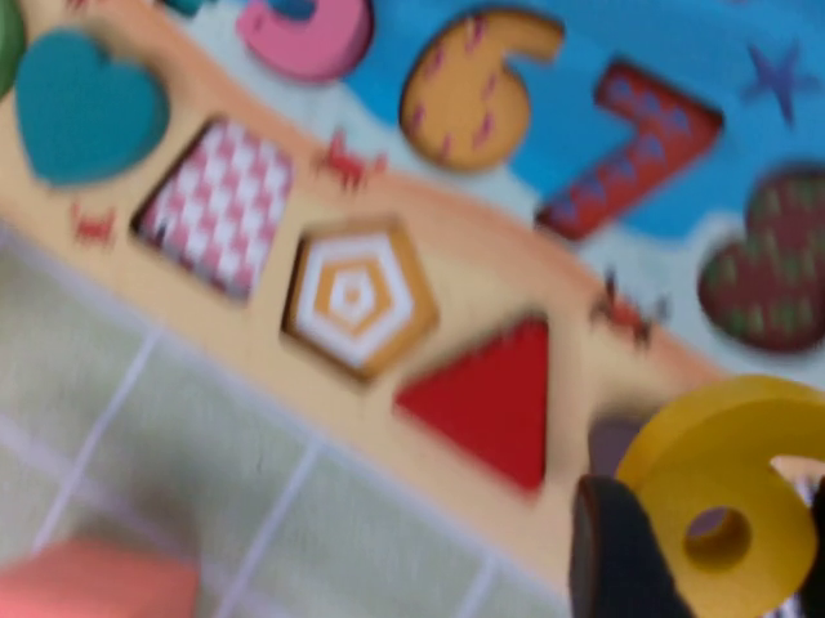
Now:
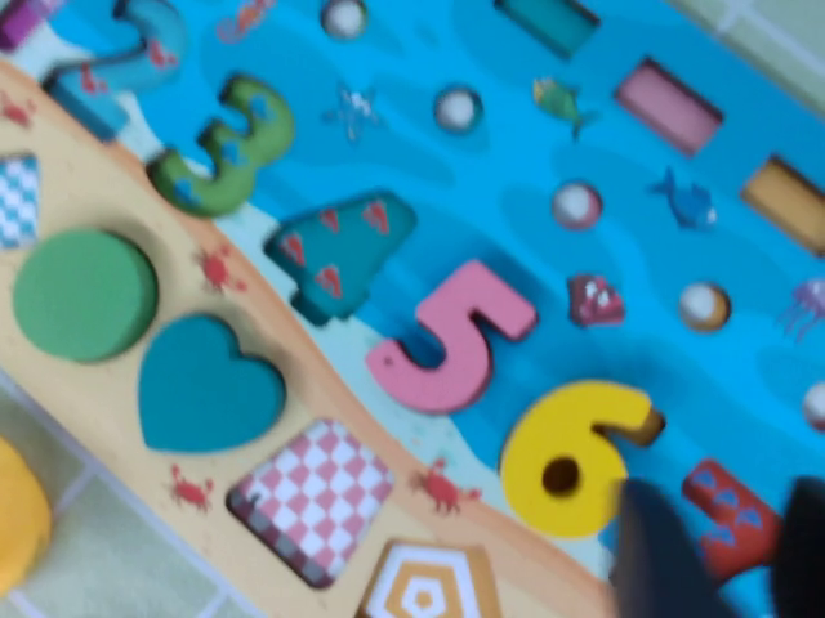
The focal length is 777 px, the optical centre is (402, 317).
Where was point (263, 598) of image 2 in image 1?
[189, 323]
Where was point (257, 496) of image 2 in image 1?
[165, 223]
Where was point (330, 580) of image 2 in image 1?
[252, 295]
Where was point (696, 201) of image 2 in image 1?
out of view
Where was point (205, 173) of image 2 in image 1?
out of view
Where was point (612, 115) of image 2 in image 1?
out of view
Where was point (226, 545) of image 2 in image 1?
[141, 279]
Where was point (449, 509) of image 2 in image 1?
[356, 184]
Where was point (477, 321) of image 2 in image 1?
out of view
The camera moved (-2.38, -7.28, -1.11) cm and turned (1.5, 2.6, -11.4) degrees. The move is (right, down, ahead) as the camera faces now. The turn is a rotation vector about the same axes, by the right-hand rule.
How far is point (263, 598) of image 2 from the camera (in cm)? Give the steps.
Match in image 1: (189, 323)
Lens distortion: small
With the camera's turn undone = (189, 323) rotated by (-1.5, -2.6, 11.4) degrees = (152, 297)
Shift in y = 297 − 598 = -301 px
Pixels from centre = 297 − 317 = -20 px
Depth = (focal length × move down − pixels from centre × move ahead) ÷ shift = (777 × (-7.28) − (-20) × (-1.11)) ÷ (-301) = (-5656.56 − 22.2) ÷ (-301) = -5678.76 ÷ (-301) = 18.9 cm
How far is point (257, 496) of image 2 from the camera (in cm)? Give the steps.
Match in image 1: (165, 223)
Lens distortion: small
With the camera's turn undone = (165, 223) rotated by (-1.5, -2.6, 11.4) degrees = (149, 193)
Shift in y = 193 − 496 = -303 px
Pixels from centre = 193 − 317 = -124 px
Depth = (focal length × move down − pixels from centre × move ahead) ÷ shift = (777 × (-7.28) − (-124) × (-1.11)) ÷ (-303) = (-5656.56 − 137.64) ÷ (-303) = -5794.2 ÷ (-303) = 19.1 cm
